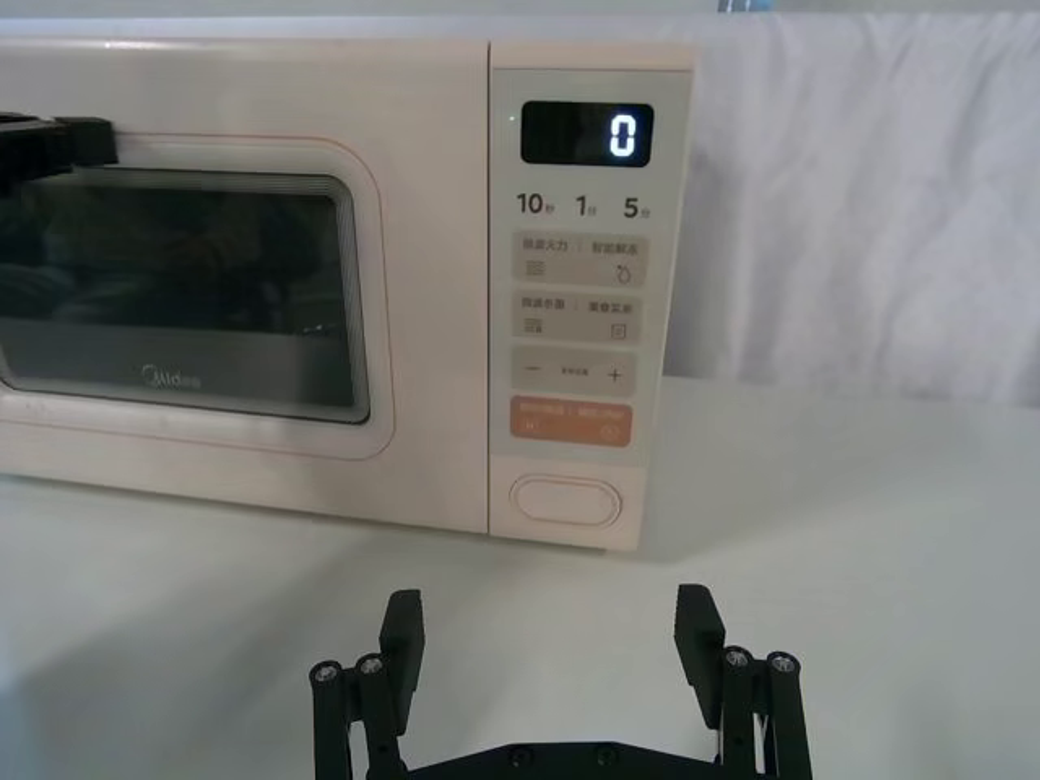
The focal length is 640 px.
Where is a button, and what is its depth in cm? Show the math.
Position in the image: (554, 499)
Edges: (510, 496), (619, 504)
Apparent size = √((619 - 510)² + (504 - 496)²) = 109 px
Actual size ≈ 5.6 cm
Depth = focal length × actual size / apparent size = 640 × 5.6 / 109 = 32.9 cm
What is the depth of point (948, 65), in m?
0.52
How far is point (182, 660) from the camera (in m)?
0.28
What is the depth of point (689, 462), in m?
0.45
